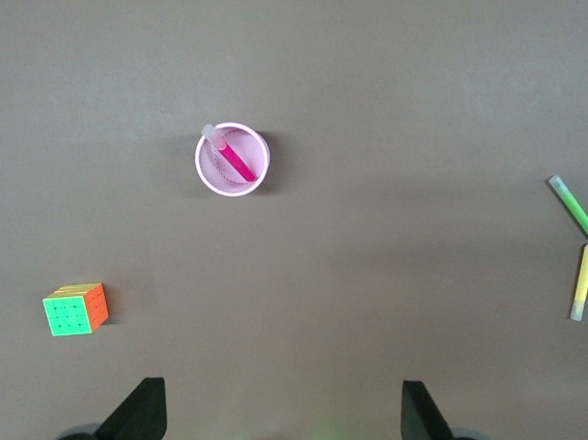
From the hand camera's perspective, the pink cup located at (x=215, y=179) is offset from the gripper centerline by 12.8 centimetres up.
From the hand's current position, the pink cup located at (x=215, y=179) is to the left.
In camera coordinates, the pink cup located at (x=215, y=179) has a depth of 54.3 centimetres.
